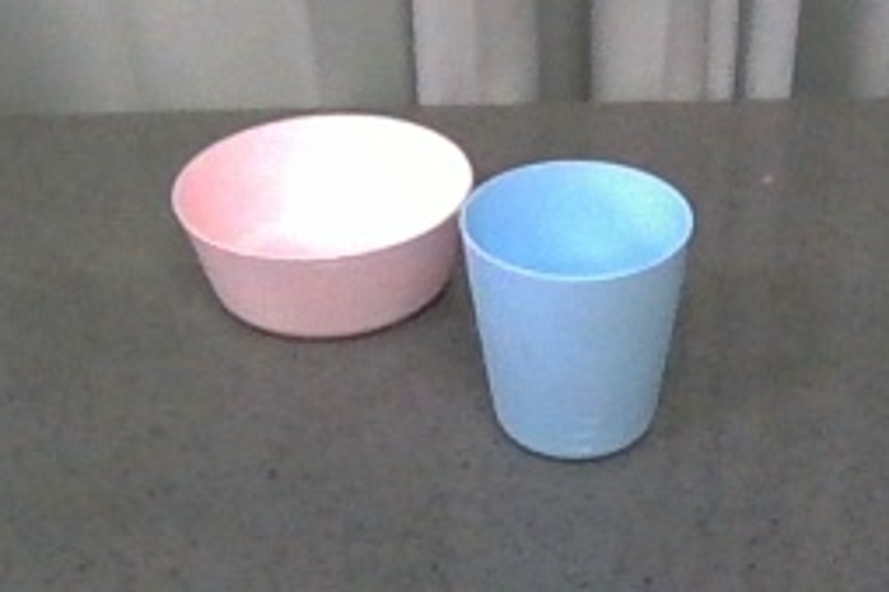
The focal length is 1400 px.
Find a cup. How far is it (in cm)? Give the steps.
Location: (575, 243)
Edges: (577, 162), (577, 457)
Size in the image = 457 - 162 = 295 px
Physical size ≈ 10.3 cm
Depth = focal length * physical size / size in the image = 1400 * 10.3 / 295 = 48.9 cm
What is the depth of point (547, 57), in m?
0.735
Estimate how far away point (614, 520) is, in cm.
46.0
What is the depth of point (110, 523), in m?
0.460
